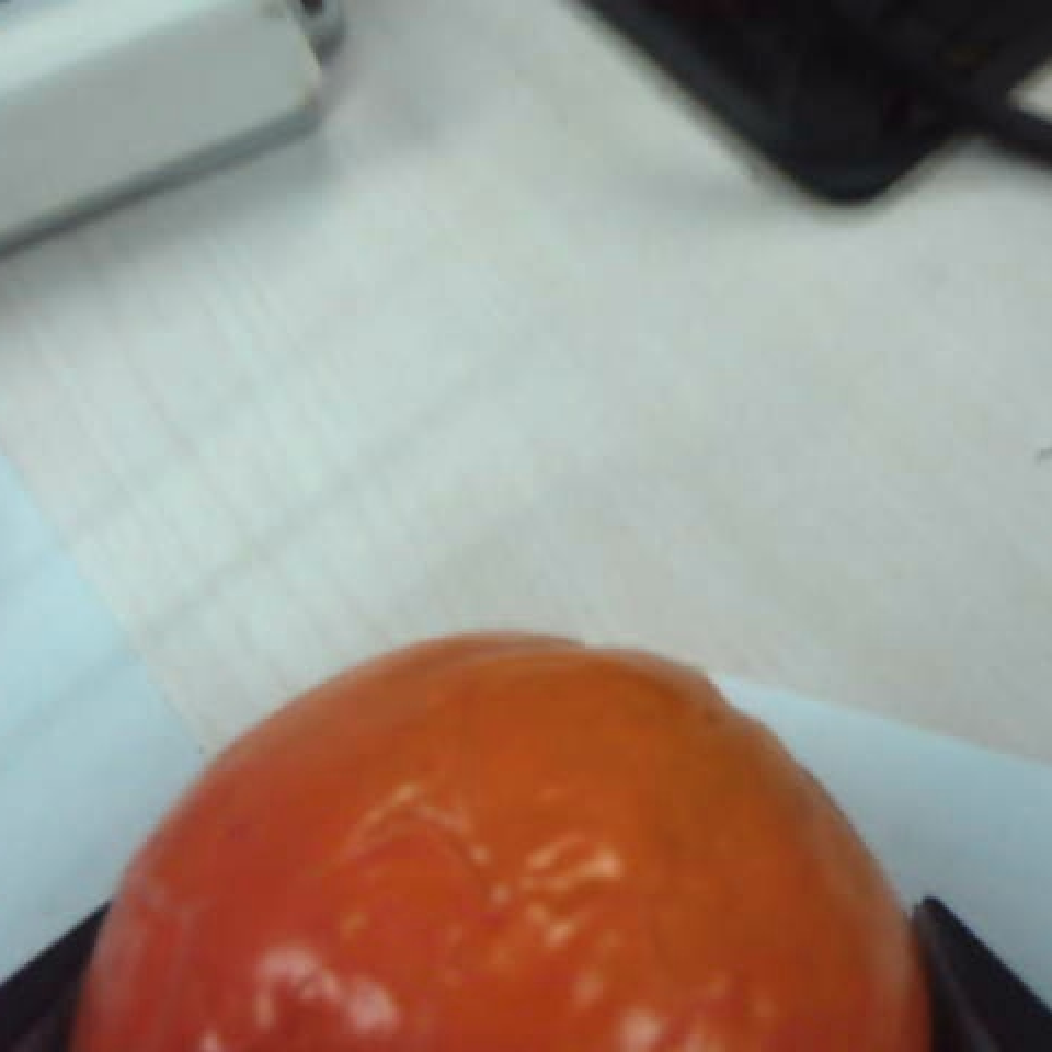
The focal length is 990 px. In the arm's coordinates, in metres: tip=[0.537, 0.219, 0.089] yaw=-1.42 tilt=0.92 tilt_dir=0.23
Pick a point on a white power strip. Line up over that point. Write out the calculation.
White power strip: at (49, 108)
Where the gripper would land: (522, 910)
Error right in the image ≈ -0.087 m
Error up in the image ≈ 0.118 m
Image right, in the arm's axes = (cos(yaw), sin(yaw)) = (cos(-1.42), sin(-1.42)) = (0.150, -0.989)
Image up, in the arm's axes = (-sin(yaw), cos(yaw)) = (0.989, 0.150)
Move = error right * image right + error up * image up = -0.087 * (0.150, -0.989) + 0.118 * (0.989, 0.150) = (0.104, 0.104) m
New position = tip + move = (0.537, 0.219) + (0.104, 0.104) = (0.641, 0.323) m
Length of the move = sqrt(0.104^2 + 0.104^2) = 0.147 m
Lined up already (within 0.02 m)? 0.147 >= 0.02, so no
